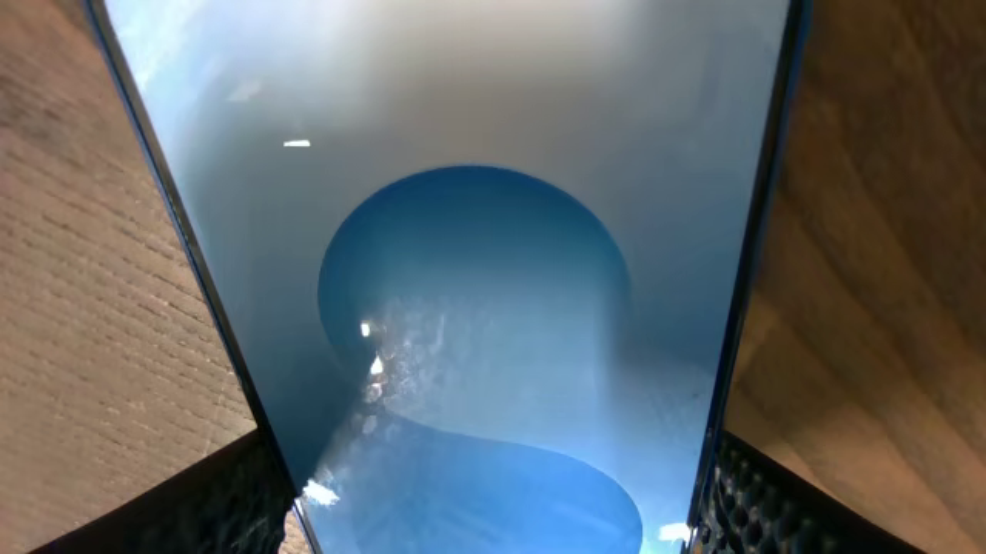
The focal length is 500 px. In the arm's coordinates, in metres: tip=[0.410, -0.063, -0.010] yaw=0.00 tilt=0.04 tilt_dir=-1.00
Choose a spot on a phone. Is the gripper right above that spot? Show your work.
Phone: at (464, 174)
Going straight down, the gripper lands at: (491, 454)
Error right in the picture ≈ -0.004 m
Error up in the picture ≈ 0.057 m
Picture right, in the arm's axes = (cos(yaw), sin(yaw)) = (cos(0.00), sin(0.00)) = (1.000, 0.000)
Picture up, in the arm's axes = (-sin(yaw), cos(yaw)) = (0.000, 1.000)
Move = error right · picture right + error up · picture up = -0.004 · (1.000, 0.000) + 0.057 · (0.000, 1.000) = (-0.004, 0.057) m
Goal = tip + move = (0.410, -0.063) + (-0.004, 0.057) = (0.406, -0.006) m
Distance to move = √((-0.004)² + 0.057²) = 0.057 m
Lined up (within 0.02 m)? 0.057 ≥ 0.02, so no
